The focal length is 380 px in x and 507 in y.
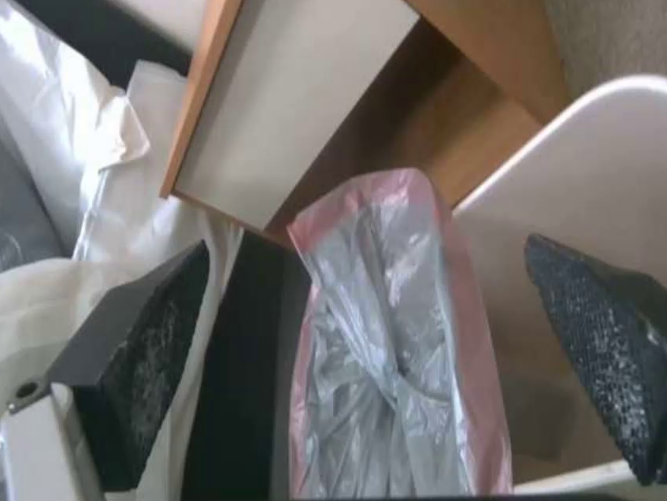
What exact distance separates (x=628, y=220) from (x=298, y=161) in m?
0.38

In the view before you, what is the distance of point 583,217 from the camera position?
0.803ft

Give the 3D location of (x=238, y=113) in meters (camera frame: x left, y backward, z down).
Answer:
(0.117, -0.462, -0.125)

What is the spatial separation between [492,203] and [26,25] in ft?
2.50

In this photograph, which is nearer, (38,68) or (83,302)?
(83,302)

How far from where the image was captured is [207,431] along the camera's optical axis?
62.9 cm

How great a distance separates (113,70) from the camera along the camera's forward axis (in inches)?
28.63

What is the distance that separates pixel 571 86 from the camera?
532 millimetres

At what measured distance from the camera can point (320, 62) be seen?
0.41 m

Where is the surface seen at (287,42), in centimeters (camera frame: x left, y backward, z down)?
(4.8, -39.2, -16.3)

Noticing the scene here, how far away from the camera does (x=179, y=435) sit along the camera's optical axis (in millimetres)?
543

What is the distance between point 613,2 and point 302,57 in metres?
0.43

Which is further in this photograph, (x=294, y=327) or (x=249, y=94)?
(x=294, y=327)

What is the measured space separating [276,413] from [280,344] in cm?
10.4

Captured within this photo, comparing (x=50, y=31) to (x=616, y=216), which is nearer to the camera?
(x=616, y=216)

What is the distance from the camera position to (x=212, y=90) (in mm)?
434

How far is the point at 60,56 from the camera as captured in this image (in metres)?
0.64
